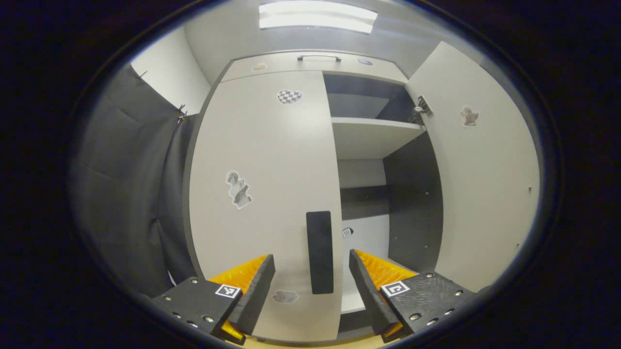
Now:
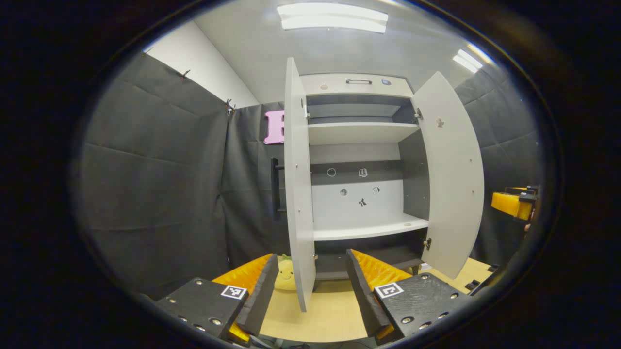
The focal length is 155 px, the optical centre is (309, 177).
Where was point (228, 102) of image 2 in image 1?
[181, 108]
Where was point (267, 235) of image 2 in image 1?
hidden
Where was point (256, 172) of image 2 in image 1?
hidden
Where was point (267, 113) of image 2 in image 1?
hidden
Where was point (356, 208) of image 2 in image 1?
hidden
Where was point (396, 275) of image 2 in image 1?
on the gripper
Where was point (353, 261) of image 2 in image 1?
on the gripper
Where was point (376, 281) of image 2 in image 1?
on the gripper
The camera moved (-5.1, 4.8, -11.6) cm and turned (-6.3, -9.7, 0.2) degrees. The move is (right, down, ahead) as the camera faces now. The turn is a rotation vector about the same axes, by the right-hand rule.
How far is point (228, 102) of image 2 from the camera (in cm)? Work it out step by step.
In image 1: (181, 108)
Lens distortion: too large to triangulate
Estimated depth ~ 58.9 cm
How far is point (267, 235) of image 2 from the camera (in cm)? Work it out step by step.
In image 1: hidden, so can't triangulate
Estimated depth ~ 52.7 cm
